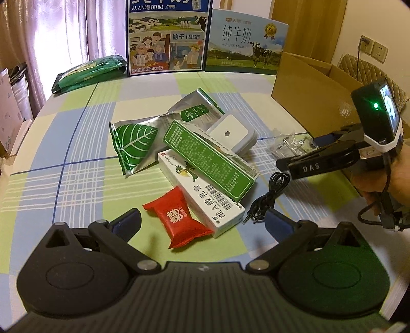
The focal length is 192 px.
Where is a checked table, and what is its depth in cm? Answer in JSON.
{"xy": [84, 143], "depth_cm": 27.0}
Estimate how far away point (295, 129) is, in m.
0.366
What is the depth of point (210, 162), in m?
0.203
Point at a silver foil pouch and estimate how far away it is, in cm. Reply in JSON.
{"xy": [135, 143], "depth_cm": 24.5}
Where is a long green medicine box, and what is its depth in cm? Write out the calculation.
Position in the image: (209, 164)
Opposite edges: (168, 126), (249, 189)
Size in the image = √((249 − 168)² + (189 − 126)²) = 103 px
Actual size ≈ 11.4 cm
Depth = focal length × actual size ÷ size in the image = 192 × 11.4 ÷ 103 = 21.3 cm
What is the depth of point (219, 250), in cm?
18.5
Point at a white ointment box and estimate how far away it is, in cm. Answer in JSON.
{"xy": [202, 202], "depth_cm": 19.4}
